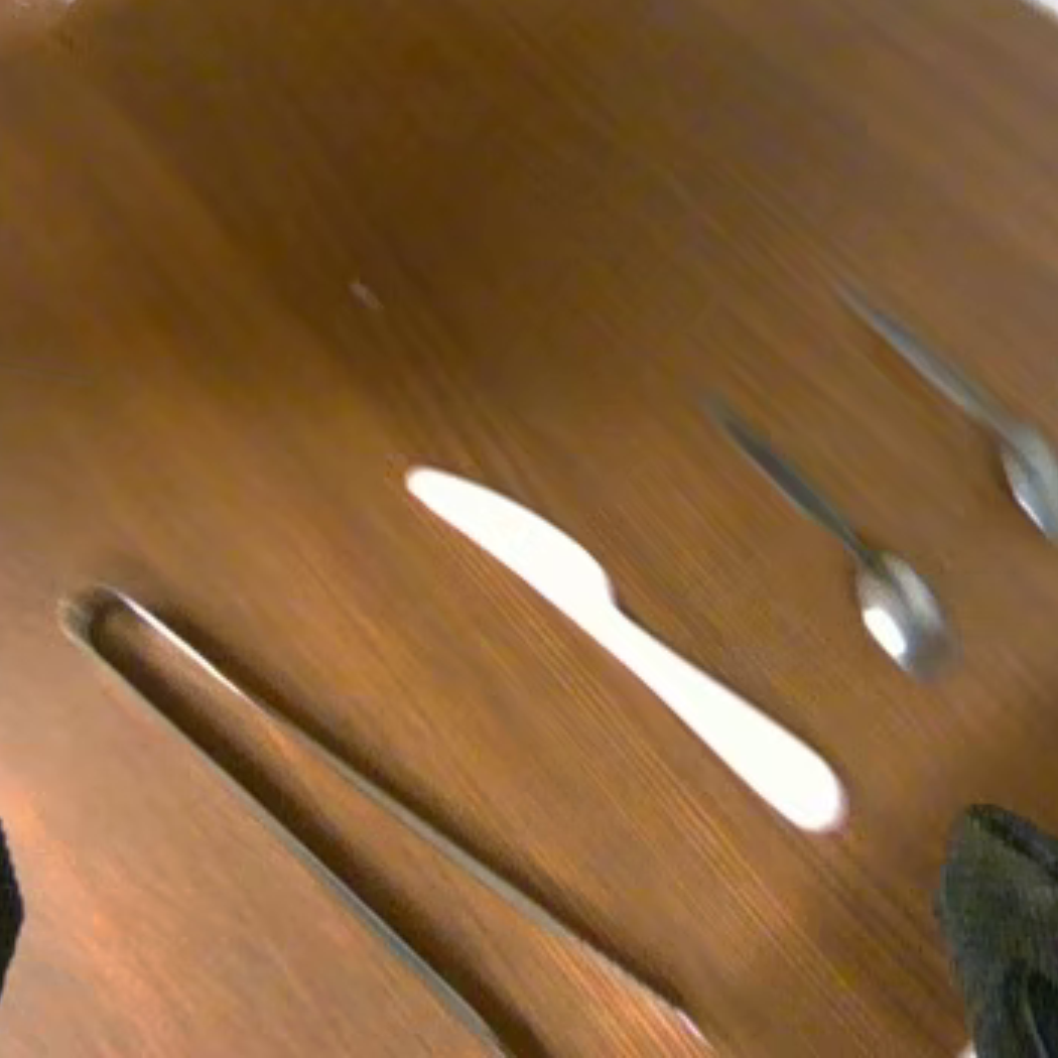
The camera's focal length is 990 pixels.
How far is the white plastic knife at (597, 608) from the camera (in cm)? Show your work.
Physical span ≈ 17.9 cm
Endpoints: (437, 469), (841, 820)
Apparent span = sqrt((841 - 437)^2 + (820 - 469)^2) = 535 px
Distance = focal length * physical span / apparent span = 990 * 17.9 / 535 = 33.1 cm
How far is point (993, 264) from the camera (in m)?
0.417
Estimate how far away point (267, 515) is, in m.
0.350
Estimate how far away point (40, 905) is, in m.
0.288
